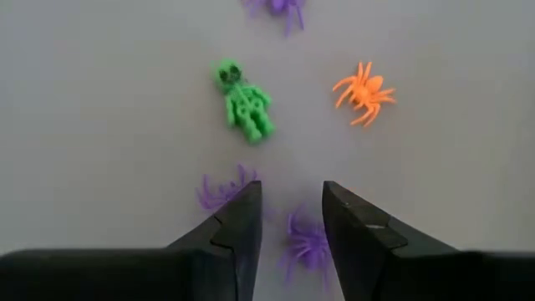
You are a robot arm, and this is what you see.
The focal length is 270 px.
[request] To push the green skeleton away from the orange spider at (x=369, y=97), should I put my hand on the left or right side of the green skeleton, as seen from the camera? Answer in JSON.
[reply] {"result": "right"}
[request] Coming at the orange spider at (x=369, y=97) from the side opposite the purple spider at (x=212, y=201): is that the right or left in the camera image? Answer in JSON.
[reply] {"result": "right"}
